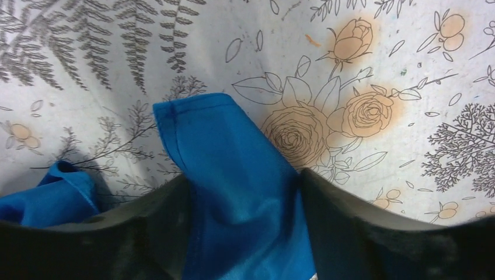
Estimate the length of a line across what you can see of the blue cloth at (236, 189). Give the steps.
Real size ≈ 5.9 cm
Endpoints: (192, 198), (297, 179)
Apparent size = sqrt((297 - 192)^2 + (198 - 179)^2) = 107 px
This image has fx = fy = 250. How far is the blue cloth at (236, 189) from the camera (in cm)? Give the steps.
Depth = focal length * real size / apparent size = 250 * 5.9 / 107 = 13.8 cm
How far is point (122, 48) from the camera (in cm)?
11.9
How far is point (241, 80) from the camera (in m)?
0.13
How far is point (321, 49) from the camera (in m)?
0.12
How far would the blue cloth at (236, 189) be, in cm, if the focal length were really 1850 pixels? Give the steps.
Depth = focal length * real size / apparent size = 1850 * 5.9 / 107 = 102.0 cm
